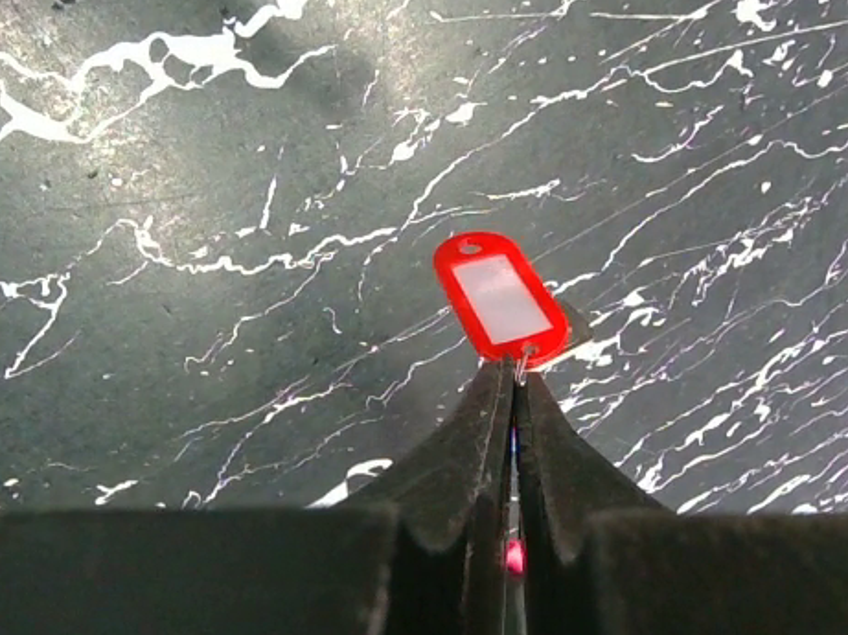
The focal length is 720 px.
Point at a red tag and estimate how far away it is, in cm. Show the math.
Location: (508, 311)
Edges: (463, 325), (534, 275)
Apparent span = √((534 − 463)² + (325 − 275)²) = 87 px
Actual span ≈ 2.1 cm
Depth = focal length × actual span / apparent span = 720 × 2.1 / 87 = 17.4 cm
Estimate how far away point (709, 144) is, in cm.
28.1
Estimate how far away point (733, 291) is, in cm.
34.1
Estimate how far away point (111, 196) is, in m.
0.200
